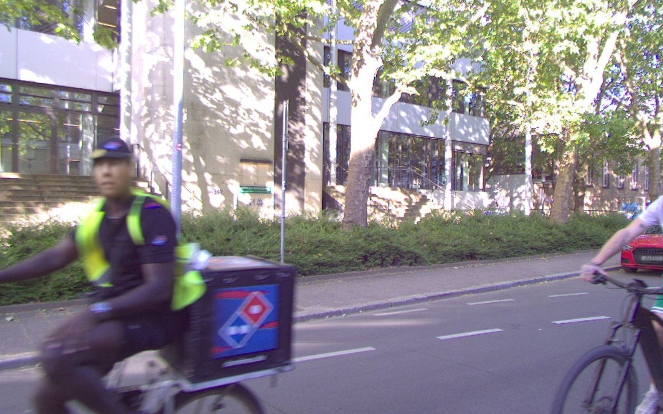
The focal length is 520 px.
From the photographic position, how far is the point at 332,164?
70.5 feet

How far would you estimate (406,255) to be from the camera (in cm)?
1159

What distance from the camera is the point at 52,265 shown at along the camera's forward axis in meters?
2.35

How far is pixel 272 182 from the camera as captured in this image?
1861 centimetres

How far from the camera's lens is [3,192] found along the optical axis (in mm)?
13608

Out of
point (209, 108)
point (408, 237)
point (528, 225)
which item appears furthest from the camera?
point (209, 108)

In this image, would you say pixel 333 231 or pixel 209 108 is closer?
pixel 333 231

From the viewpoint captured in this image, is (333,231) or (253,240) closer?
(253,240)

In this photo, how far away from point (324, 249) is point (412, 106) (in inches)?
827

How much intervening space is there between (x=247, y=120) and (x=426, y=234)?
26.3 feet

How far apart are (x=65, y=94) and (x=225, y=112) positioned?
31.1 feet

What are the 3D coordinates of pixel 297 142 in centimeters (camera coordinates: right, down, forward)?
(-124, -232, 1929)

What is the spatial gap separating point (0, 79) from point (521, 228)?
17.9 metres

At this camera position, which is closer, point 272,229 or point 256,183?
point 272,229

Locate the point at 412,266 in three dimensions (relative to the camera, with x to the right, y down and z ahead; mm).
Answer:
(1825, 1288, 11514)

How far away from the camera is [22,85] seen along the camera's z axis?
22.1 meters

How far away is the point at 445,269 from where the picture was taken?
1163 cm

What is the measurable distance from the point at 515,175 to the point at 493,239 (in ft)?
101

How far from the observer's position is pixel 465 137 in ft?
107

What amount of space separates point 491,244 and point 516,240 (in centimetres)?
104

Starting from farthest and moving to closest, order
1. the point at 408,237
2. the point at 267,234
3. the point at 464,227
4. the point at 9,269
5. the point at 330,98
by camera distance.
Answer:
the point at 330,98 → the point at 464,227 → the point at 408,237 → the point at 267,234 → the point at 9,269

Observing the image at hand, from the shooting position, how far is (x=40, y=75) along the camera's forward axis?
729 inches

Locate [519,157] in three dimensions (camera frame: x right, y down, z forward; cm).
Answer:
(1444, -365, 3876)
